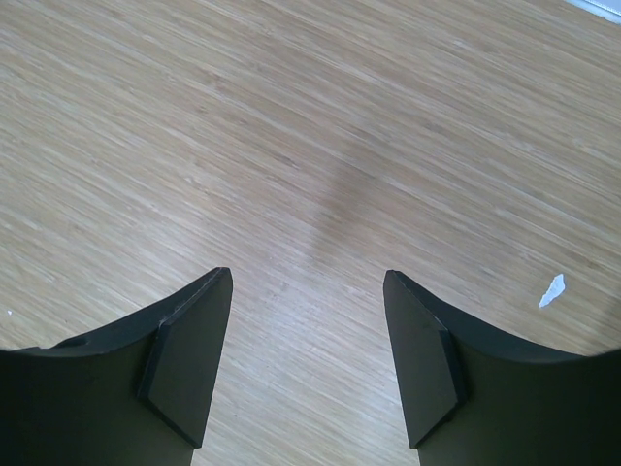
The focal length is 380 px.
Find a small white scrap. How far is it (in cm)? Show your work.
Location: (551, 290)
Opposite edges: (544, 307), (564, 276)
Apparent size = sqrt((564 - 544)^2 + (307 - 276)^2) = 37 px
Real size: about 2.7 cm
Distance from the camera = focal length * real size / apparent size = 380 * 2.7 / 37 = 27.7 cm
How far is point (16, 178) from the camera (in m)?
0.34
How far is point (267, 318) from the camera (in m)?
0.31
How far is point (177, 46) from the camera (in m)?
0.31
